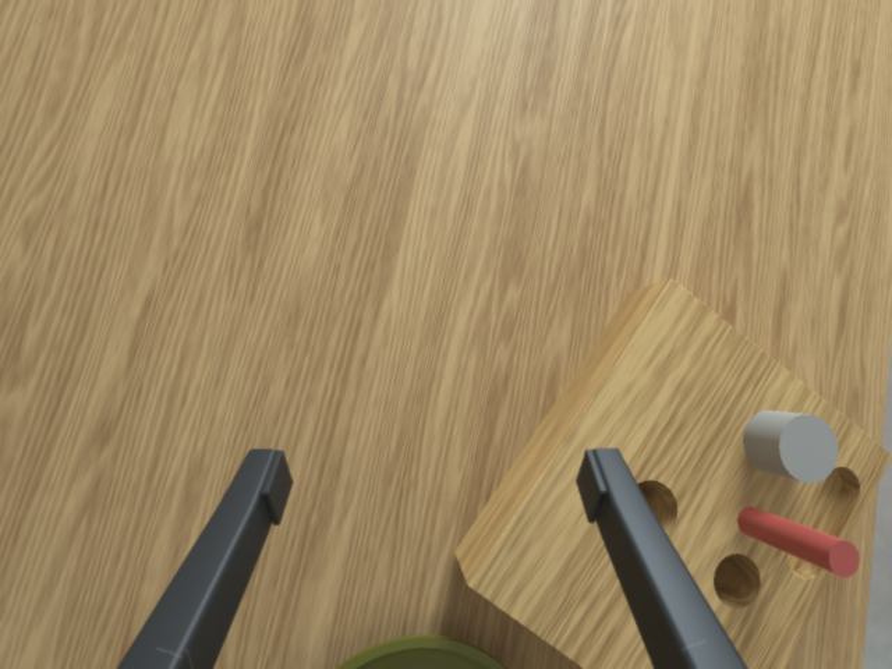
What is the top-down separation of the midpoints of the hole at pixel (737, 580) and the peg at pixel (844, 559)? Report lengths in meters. 0.031
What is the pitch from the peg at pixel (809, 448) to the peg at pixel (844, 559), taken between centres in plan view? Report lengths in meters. 0.043
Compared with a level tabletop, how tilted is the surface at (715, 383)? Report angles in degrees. 0
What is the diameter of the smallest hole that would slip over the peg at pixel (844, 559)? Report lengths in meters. 0.015
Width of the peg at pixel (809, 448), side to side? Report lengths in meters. 0.033
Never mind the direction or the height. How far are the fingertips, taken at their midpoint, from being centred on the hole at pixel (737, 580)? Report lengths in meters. 0.181
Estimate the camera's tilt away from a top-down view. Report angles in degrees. 10
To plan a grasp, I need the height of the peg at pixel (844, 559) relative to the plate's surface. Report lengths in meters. 0.047
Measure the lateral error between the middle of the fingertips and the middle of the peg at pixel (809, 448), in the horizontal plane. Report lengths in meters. 0.189
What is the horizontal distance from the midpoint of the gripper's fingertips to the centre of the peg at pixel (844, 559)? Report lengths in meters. 0.180
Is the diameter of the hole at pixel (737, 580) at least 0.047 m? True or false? false
